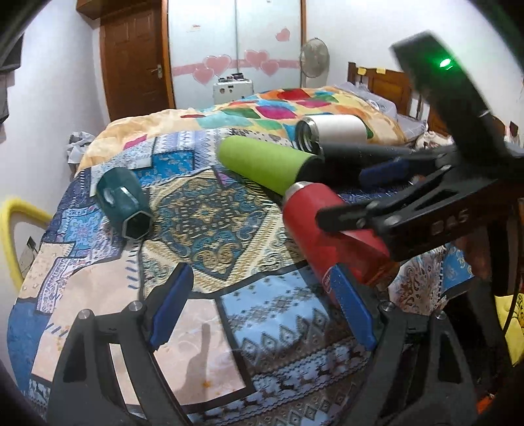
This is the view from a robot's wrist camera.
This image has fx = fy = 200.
<question>depth of the colourful quilt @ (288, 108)
A) 213.0 cm
B) 85.2 cm
C) 134.7 cm</question>
<answer>B</answer>
<question>depth of the green cup
A) 14.0 cm
B) 45.2 cm
C) 25.2 cm
D) 7.8 cm</question>
<answer>C</answer>
<question>depth of the patterned bedspread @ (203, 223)
A) 15.3 cm
B) 23.8 cm</question>
<answer>B</answer>
<question>depth of the fan
A) 142.1 cm
B) 71.4 cm</question>
<answer>A</answer>
<question>depth of the wooden headboard
A) 106.1 cm
B) 29.7 cm
C) 56.1 cm
D) 15.7 cm</question>
<answer>A</answer>
<question>10 cm of clearance, enough for the green cup?
A) No
B) Yes</question>
<answer>B</answer>
<question>How long would a straight line from the wooden headboard @ (390, 85) to the colourful quilt be?
A) 212.6 cm
B) 97.3 cm</question>
<answer>B</answer>
